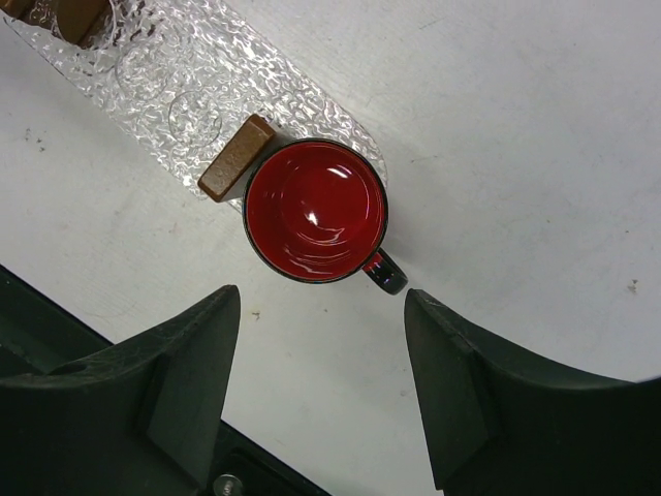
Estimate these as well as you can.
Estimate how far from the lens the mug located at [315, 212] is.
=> about 32.7 centimeters
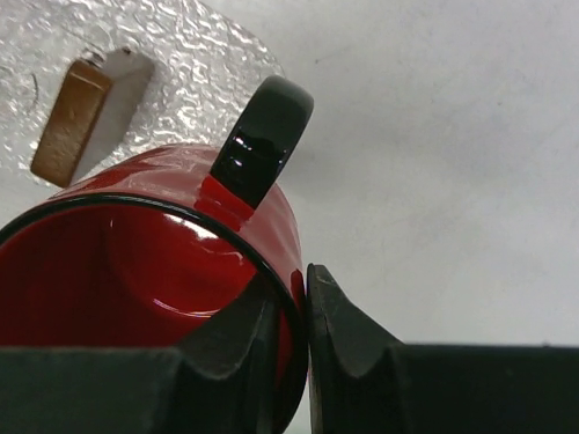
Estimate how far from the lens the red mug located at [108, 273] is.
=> about 18.0 centimeters
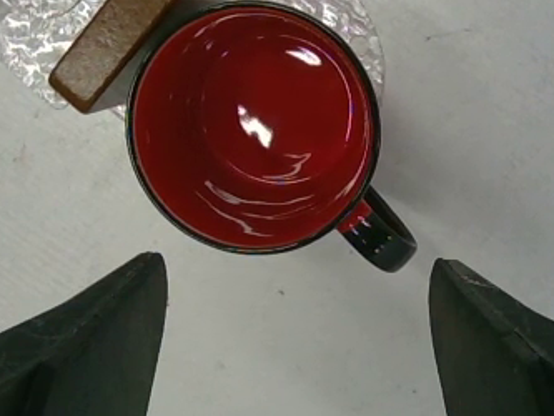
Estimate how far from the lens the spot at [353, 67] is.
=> about 21.7 centimeters
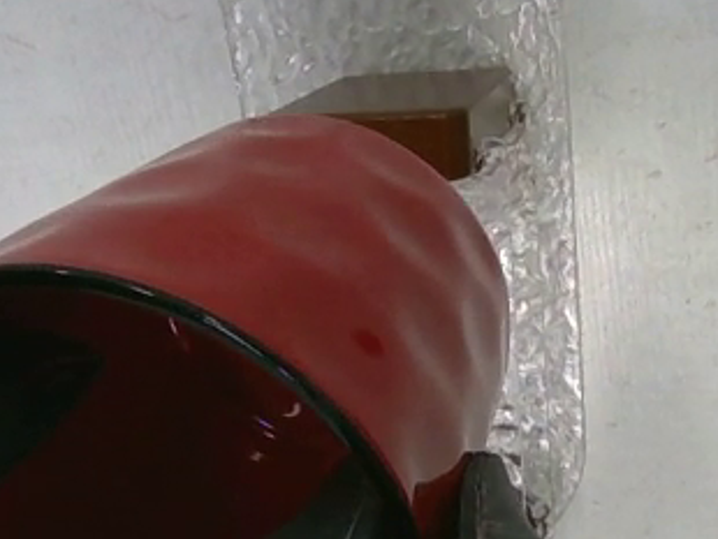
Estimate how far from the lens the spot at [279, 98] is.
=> about 33.8 centimeters
